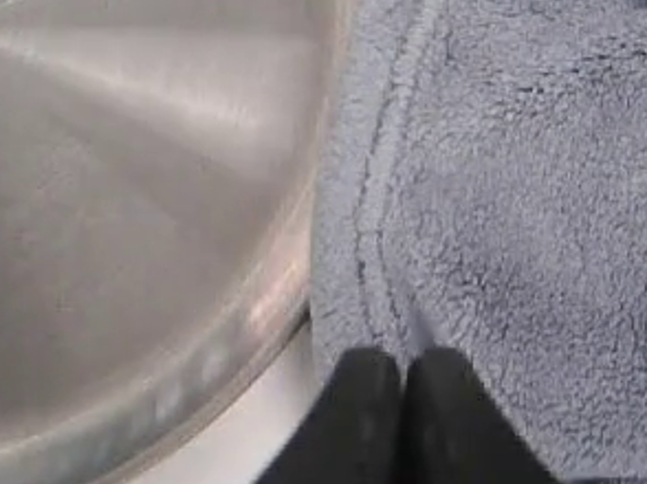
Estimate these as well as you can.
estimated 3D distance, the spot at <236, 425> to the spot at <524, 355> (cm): 8
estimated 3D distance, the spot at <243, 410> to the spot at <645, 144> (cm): 12
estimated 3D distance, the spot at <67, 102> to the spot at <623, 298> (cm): 15
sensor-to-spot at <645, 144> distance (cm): 22
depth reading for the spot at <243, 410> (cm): 27
